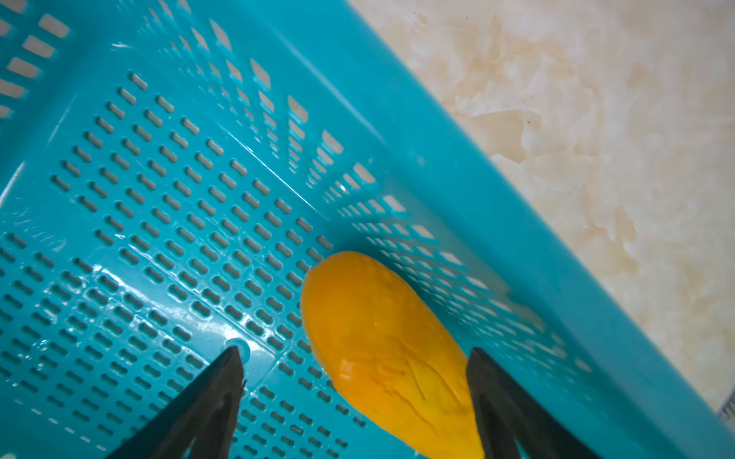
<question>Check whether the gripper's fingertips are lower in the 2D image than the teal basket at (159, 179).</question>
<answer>Yes</answer>
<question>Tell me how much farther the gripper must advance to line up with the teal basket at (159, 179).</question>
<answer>6.5cm</answer>
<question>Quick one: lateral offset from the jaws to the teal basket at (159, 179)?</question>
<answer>Left by 10.6cm</answer>
